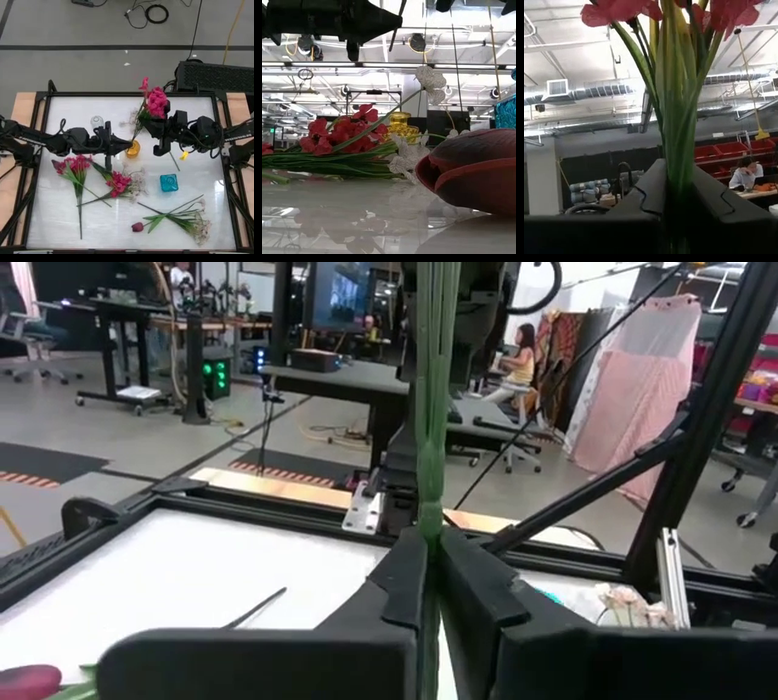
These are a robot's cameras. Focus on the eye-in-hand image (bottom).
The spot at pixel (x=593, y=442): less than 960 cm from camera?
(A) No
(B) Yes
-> (B)
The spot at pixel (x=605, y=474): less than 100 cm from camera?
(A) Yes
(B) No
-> (A)
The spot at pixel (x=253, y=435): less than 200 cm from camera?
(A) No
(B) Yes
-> (A)
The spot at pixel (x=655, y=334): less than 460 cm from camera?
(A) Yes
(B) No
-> (A)
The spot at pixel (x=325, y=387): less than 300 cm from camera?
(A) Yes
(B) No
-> (A)
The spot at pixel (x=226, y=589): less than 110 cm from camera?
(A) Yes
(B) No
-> (A)
